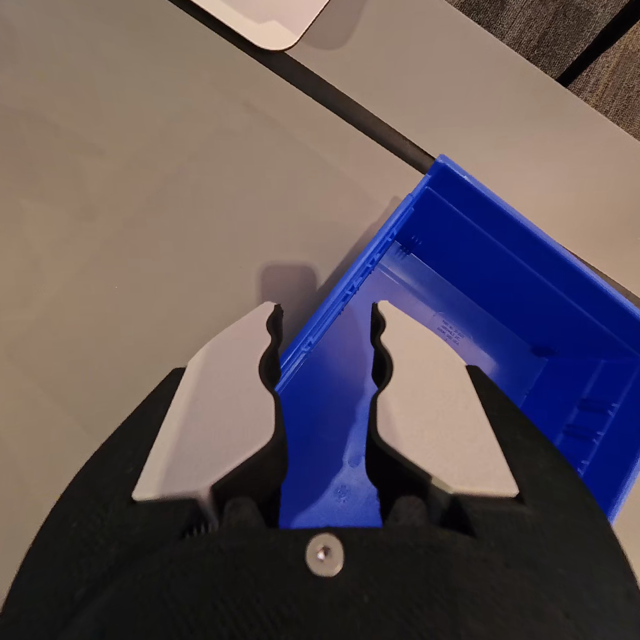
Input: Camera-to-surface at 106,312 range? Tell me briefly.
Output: Approximately 271 millimeters.
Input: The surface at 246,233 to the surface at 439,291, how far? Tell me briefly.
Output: Close to 180 millimeters.
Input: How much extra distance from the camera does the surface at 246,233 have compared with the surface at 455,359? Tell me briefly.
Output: About 195 millimeters further away.
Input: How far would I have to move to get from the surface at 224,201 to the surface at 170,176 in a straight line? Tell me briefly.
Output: I get 49 millimeters.
